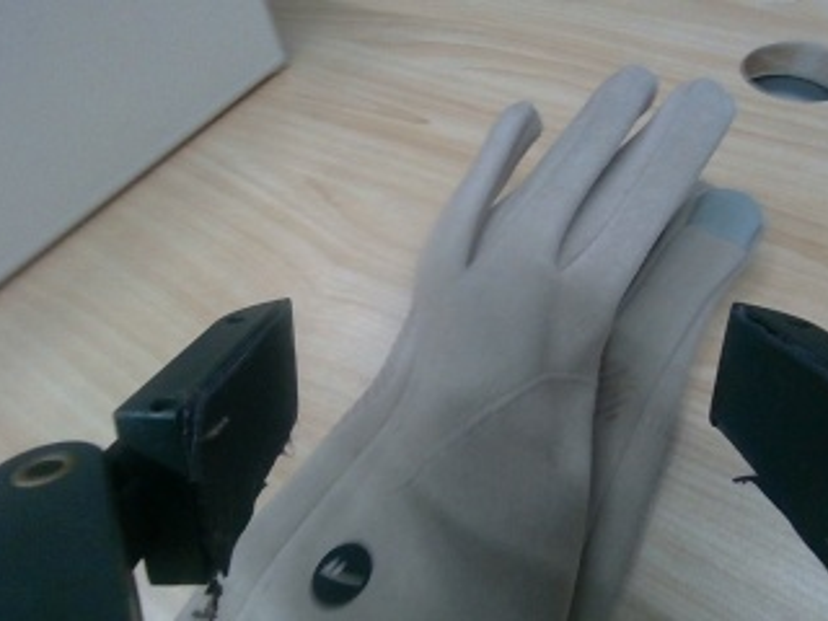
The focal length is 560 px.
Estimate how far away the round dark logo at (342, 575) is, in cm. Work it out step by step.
Actual size ≈ 1.1 cm
Edges: (324, 557), (359, 592)
Size in the image = √((359 - 324)² + (592 - 557)²) = 49 px
Distance from the camera = focal length · actual size / size in the image = 560 · 1.1 / 49 = 12.6 cm
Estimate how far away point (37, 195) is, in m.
0.230
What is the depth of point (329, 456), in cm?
16.5
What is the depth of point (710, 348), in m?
0.179
